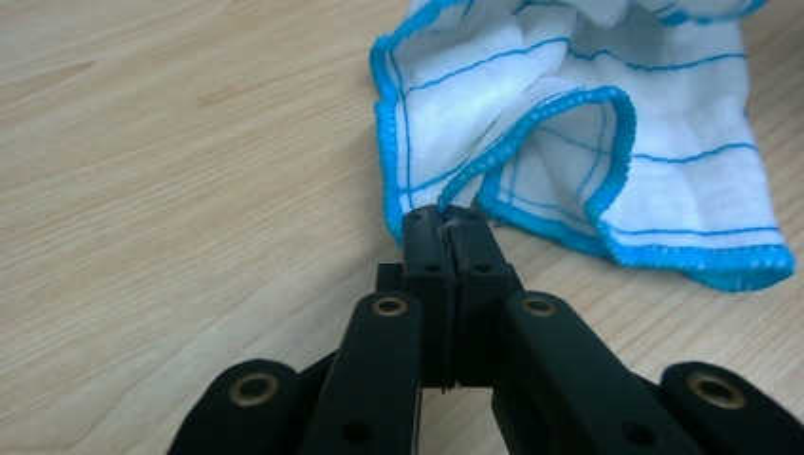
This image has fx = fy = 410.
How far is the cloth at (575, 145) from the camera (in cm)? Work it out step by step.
Actual size: about 12.1 cm
Opposite edges: (380, 145), (755, 145)
Size in the image = 755 - 380 = 375 px
Distance = focal length * actual size / size in the image = 410 * 12.1 / 375 = 13.2 cm
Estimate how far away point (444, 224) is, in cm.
9.6
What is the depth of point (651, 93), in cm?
15.4
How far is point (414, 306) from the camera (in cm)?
6.9
